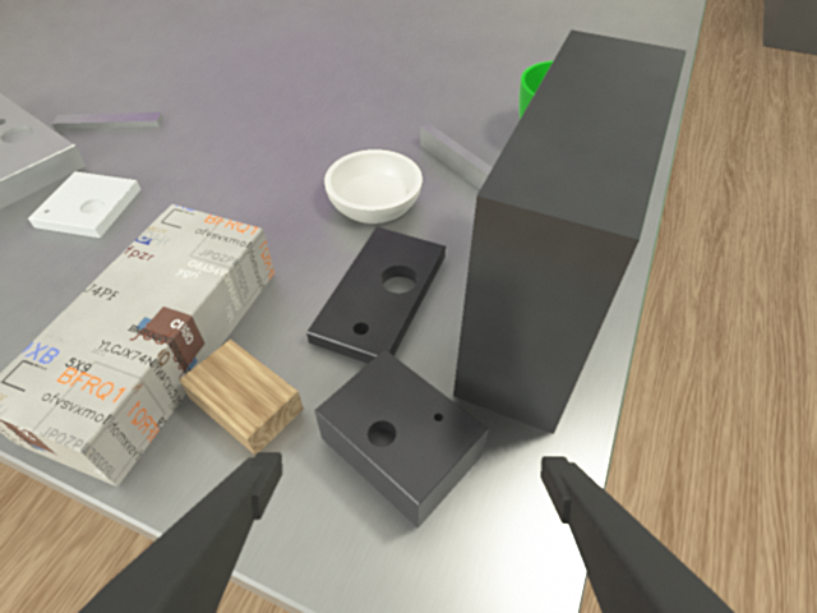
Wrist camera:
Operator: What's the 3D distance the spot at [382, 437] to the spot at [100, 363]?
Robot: 15.7 centimeters
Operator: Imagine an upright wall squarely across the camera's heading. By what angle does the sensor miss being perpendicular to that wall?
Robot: 40°
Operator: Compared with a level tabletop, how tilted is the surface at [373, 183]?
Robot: 0°
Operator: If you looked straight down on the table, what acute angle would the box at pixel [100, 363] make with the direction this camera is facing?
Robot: 21°
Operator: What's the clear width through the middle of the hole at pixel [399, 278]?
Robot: 2.6 centimeters
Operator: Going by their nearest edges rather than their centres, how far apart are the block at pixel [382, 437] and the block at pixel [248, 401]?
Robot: 2.1 centimeters
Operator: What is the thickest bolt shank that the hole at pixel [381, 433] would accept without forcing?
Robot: 1.5 centimeters
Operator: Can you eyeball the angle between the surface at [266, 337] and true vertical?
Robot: 90°
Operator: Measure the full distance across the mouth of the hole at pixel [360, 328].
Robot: 1.0 centimeters
